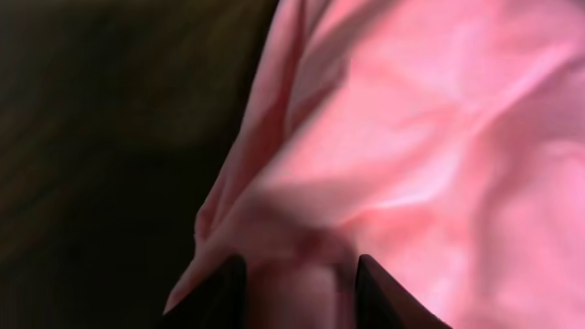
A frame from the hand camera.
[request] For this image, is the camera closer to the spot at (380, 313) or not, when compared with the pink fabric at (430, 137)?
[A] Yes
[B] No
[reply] [A] Yes
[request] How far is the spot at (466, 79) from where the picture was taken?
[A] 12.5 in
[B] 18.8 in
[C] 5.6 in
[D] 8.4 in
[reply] [C] 5.6 in
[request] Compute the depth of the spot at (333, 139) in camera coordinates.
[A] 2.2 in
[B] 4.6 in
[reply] [B] 4.6 in
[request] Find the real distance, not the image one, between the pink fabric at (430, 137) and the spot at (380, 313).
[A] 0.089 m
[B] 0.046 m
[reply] [A] 0.089 m
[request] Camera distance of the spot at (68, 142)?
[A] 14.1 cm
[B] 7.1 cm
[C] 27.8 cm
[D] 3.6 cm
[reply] [A] 14.1 cm
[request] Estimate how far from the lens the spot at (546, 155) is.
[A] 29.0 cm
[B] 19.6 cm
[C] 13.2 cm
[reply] [C] 13.2 cm
